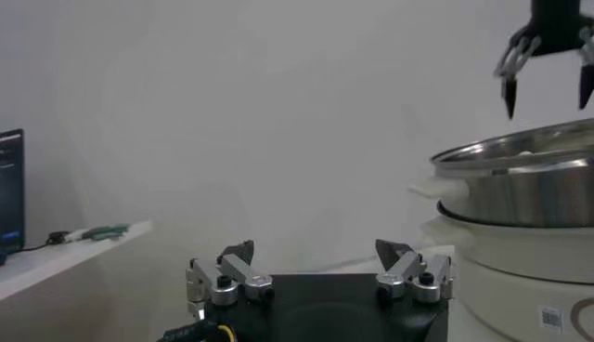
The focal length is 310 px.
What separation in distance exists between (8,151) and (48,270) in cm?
41.4

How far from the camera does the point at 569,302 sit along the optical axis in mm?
291

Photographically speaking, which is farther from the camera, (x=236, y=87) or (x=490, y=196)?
(x=236, y=87)

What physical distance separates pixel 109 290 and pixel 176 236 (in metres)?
0.224

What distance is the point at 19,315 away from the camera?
0.763 meters

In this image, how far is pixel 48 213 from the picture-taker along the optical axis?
0.732 m

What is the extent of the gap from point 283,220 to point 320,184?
0.120 m

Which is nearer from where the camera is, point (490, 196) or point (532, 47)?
point (490, 196)

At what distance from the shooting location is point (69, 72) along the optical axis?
69.8cm

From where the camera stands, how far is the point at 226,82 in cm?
68.2

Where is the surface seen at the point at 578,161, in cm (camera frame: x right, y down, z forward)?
(24.5, -1.1, 26.5)

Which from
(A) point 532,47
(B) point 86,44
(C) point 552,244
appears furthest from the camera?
(B) point 86,44

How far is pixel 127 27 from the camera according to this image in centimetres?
68.3

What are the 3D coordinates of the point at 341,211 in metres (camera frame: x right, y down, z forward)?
(0.094, 0.085, 0.696)

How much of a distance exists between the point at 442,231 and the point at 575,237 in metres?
0.134

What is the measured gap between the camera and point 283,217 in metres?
0.704

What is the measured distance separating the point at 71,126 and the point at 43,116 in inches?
2.87

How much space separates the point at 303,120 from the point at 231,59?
20.8 centimetres

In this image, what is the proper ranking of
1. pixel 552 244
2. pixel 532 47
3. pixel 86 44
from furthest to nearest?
pixel 86 44 → pixel 532 47 → pixel 552 244

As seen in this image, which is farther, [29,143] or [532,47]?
[29,143]

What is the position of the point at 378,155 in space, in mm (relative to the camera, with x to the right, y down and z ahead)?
(174, -40, 680)

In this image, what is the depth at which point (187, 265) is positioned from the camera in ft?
2.388

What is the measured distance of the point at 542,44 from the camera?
1.331 feet
